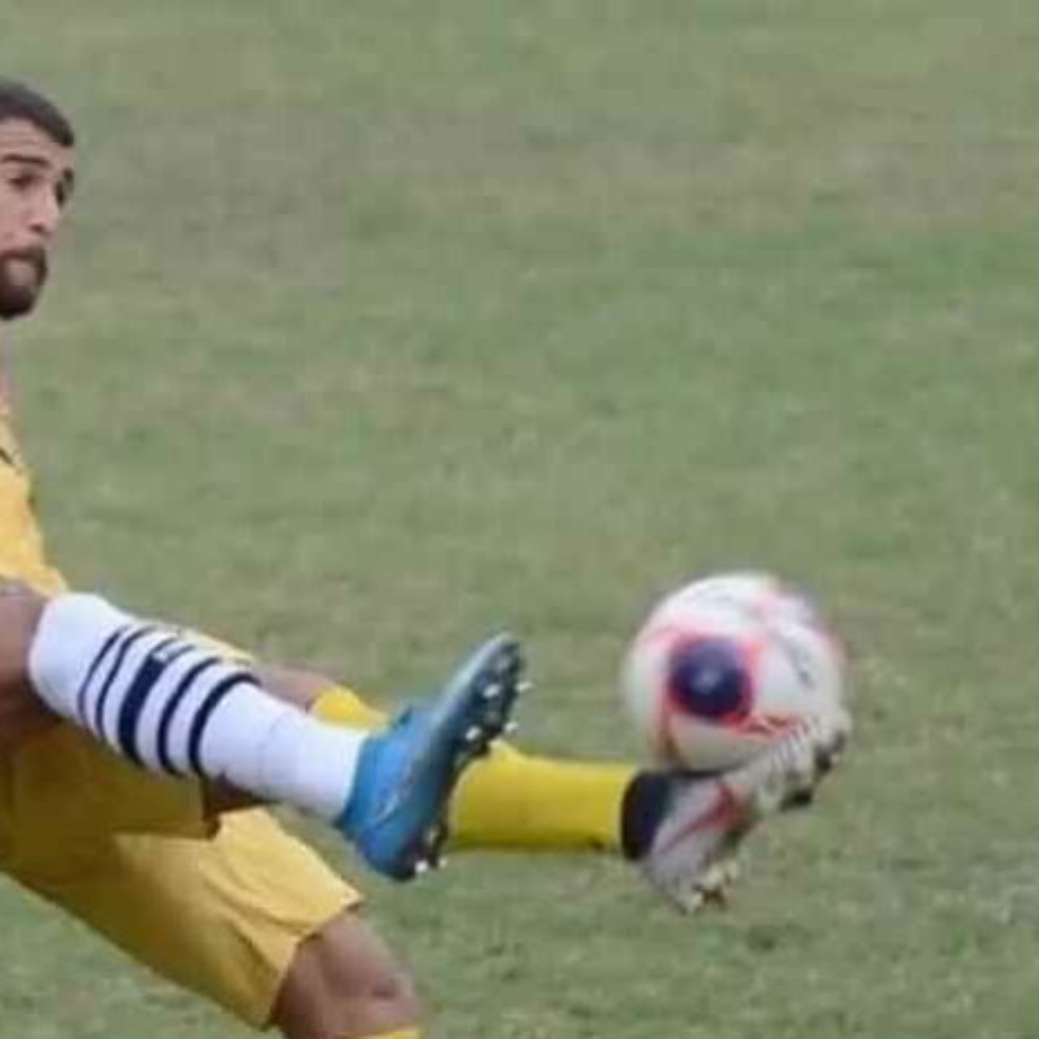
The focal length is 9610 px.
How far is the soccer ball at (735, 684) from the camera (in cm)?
1376.6
